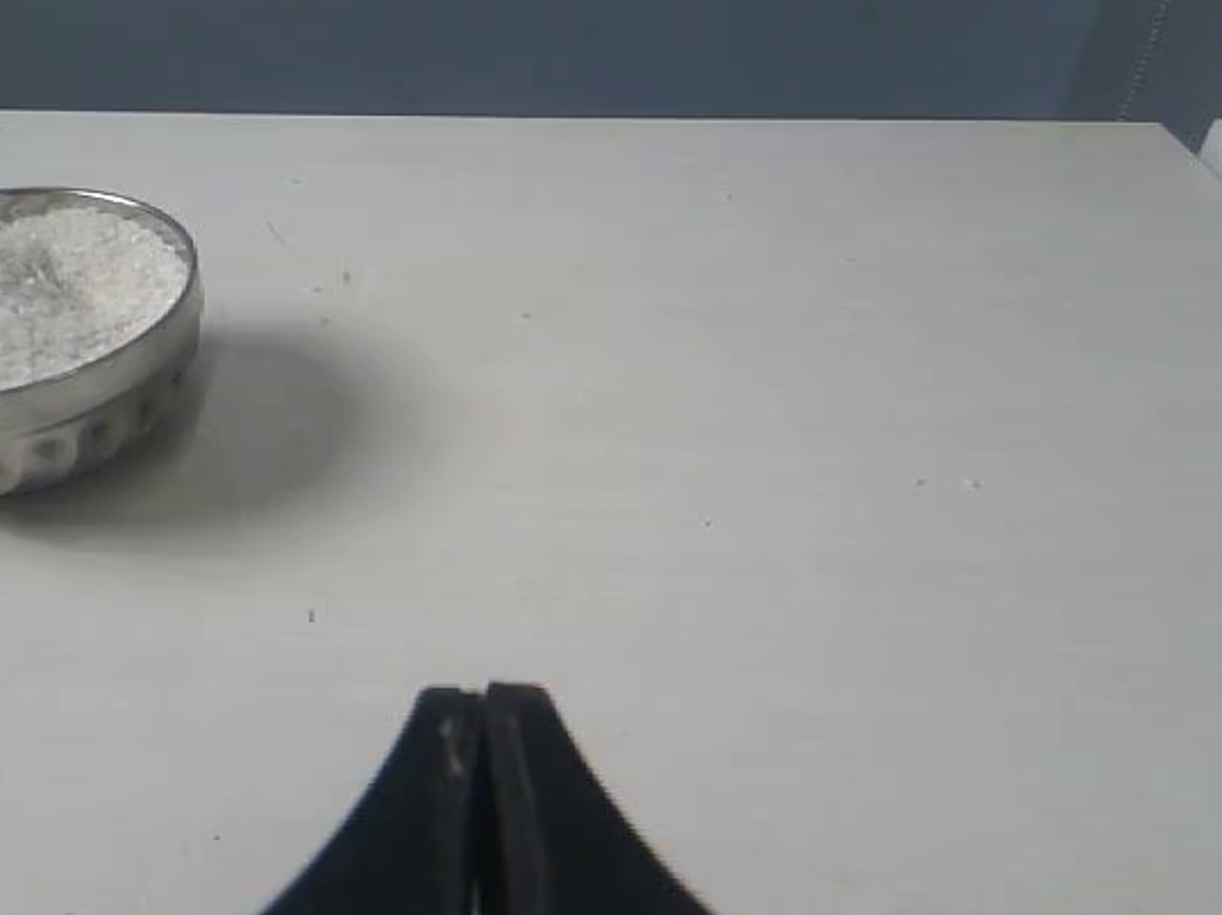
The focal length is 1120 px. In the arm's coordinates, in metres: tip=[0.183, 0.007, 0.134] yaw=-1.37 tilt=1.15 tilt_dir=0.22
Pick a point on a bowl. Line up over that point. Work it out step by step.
Bowl: at (32, 434)
Where the gripper would land: below the image
Error right in the image ≈ -0.143 m
Error up in the image ≈ 0.192 m
Image right, in the arm's axes = (cos(yaw), sin(yaw)) = (cos(-1.37), sin(-1.37)) = (0.199, -0.980)
Image up, in the arm's axes = (-sin(yaw), cos(yaw)) = (0.980, 0.199)
Move = error right * image right + error up * image up = -0.143 * (0.199, -0.980) + 0.192 * (0.980, 0.199) = (0.160, 0.178) m
New position = tip + move = (0.183, 0.007) + (0.160, 0.178) = (0.343, 0.185) m
Distance to move = sqrt(0.160^2 + 0.178^2) = 0.239 m
Lined up before moving (within 0.02 m)? 0.239 >= 0.02, so no
